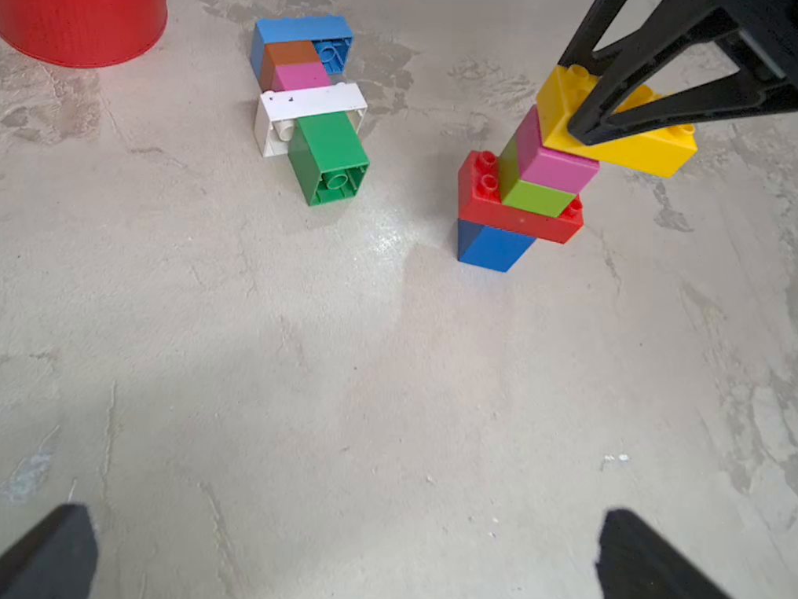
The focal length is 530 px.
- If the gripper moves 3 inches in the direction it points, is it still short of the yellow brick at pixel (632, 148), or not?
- yes
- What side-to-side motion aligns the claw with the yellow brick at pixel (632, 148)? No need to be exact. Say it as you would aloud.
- right by five inches
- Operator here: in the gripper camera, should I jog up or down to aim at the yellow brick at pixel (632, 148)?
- up
